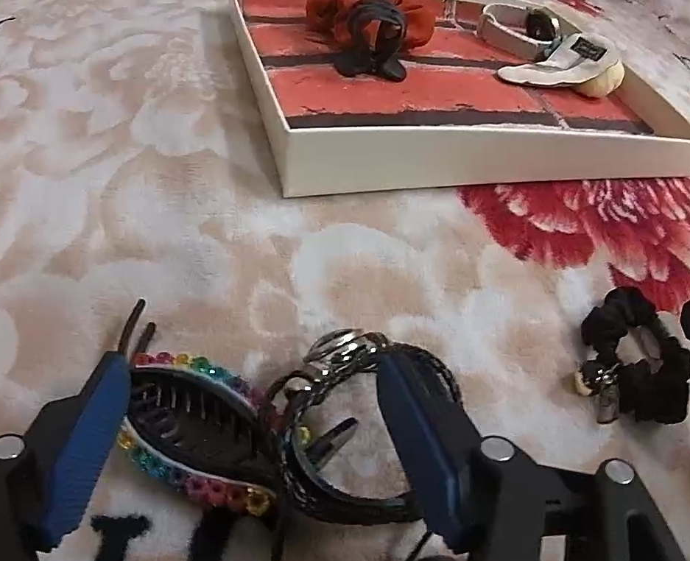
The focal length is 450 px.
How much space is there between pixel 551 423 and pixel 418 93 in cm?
20.6

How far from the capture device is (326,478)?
13.0 cm

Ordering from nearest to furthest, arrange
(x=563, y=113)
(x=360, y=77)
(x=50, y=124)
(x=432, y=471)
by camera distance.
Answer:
(x=432, y=471) < (x=50, y=124) < (x=360, y=77) < (x=563, y=113)

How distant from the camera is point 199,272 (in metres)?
0.16

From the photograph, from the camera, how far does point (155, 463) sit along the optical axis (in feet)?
0.35

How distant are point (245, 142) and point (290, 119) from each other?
0.03 meters

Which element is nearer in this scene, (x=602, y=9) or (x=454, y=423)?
(x=454, y=423)

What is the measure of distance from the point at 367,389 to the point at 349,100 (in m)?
0.17

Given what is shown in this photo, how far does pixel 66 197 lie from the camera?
17.6cm

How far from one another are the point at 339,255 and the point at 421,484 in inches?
4.33

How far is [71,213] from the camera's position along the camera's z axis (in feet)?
0.56

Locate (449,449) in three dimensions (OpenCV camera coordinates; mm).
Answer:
(21, 32, 81)

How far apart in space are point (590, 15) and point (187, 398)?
70.7 centimetres

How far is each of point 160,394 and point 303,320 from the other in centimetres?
5.9

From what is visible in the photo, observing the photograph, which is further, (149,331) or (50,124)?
(50,124)

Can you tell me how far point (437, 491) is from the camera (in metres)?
0.08

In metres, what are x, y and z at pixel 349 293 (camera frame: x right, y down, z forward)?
(0.002, 0.005, 0.171)

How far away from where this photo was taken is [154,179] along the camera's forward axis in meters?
0.19

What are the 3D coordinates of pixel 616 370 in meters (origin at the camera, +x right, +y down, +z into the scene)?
(0.106, 0.035, 0.150)

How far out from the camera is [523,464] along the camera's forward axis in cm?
7.6

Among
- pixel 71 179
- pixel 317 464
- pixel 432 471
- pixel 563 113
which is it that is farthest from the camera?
pixel 563 113

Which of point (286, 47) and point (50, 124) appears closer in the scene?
point (50, 124)

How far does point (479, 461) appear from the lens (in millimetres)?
78
